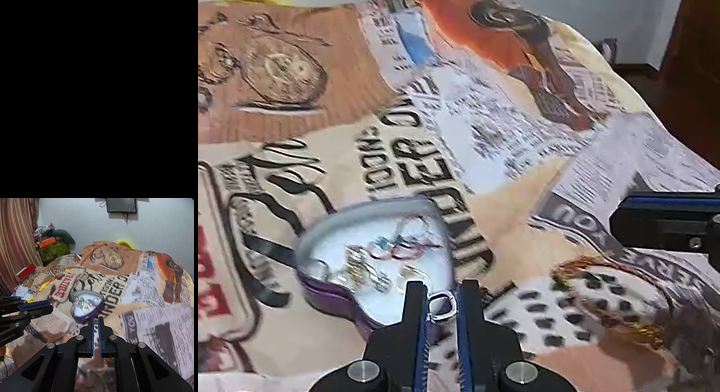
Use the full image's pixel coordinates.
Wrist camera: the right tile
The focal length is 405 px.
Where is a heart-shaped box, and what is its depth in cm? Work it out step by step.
Location: (377, 259)
Endpoints: (304, 288), (448, 239)
Span in pixels = √((448 - 304)² + (288 - 239)²) = 152 px
Physical span ≈ 9.4 cm
Distance from the camera = focal length · physical span / span in pixels = 405 · 9.4 / 152 = 25.0 cm
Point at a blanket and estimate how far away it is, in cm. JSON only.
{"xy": [609, 162], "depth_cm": 36.0}
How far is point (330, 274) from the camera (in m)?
0.230
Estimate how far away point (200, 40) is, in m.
0.451
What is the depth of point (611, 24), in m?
1.799
